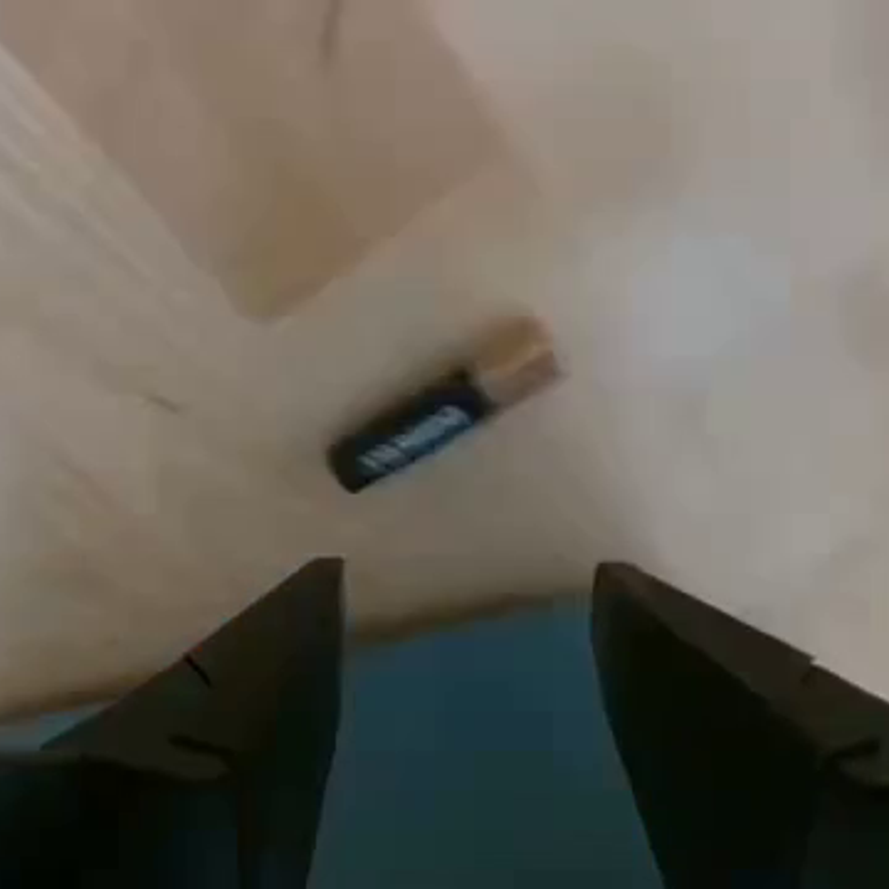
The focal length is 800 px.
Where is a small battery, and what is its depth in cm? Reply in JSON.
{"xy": [512, 366], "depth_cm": 13.8}
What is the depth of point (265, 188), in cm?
12.0
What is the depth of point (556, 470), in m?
0.15
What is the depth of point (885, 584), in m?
0.18
